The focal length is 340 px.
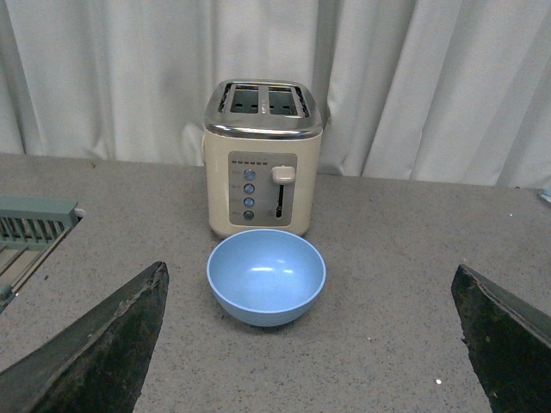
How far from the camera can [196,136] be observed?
0.698m

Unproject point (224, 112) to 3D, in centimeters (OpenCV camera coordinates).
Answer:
(-6.6, -13.0, 44.8)

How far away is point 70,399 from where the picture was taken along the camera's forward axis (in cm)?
6.0

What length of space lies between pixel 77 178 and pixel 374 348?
1.989 feet

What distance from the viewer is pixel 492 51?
575mm

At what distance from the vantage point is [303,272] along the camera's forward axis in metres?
0.432

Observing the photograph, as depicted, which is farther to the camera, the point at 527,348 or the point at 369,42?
the point at 369,42

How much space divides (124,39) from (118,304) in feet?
2.123

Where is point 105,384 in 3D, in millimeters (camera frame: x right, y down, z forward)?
(-35, 36, 70)

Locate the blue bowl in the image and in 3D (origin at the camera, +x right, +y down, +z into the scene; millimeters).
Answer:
(266, 275), at (-11, 84, 450)

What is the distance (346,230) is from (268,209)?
0.534ft

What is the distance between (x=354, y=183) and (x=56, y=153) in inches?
24.69

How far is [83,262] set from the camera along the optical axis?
0.463m

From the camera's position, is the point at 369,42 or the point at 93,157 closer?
the point at 369,42

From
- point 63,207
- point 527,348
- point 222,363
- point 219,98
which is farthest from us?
point 63,207

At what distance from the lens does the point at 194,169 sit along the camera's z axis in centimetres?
71.0

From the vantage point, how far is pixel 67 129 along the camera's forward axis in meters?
0.685

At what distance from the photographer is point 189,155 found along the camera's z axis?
0.720 metres
